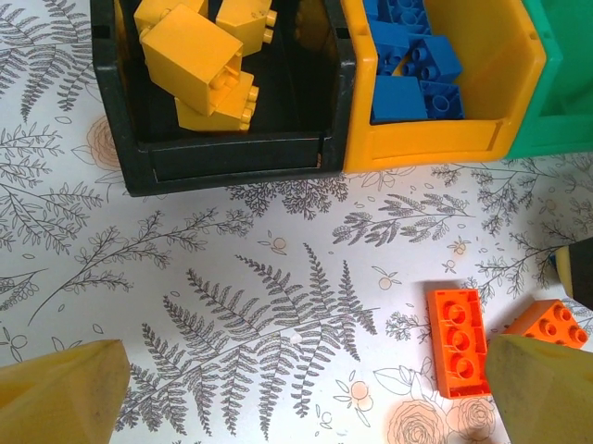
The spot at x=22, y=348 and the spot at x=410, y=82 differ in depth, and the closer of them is the spot at x=22, y=348.
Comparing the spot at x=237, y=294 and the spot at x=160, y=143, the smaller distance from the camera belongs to the spot at x=160, y=143.
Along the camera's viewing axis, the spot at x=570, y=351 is 7.9 centimeters out.
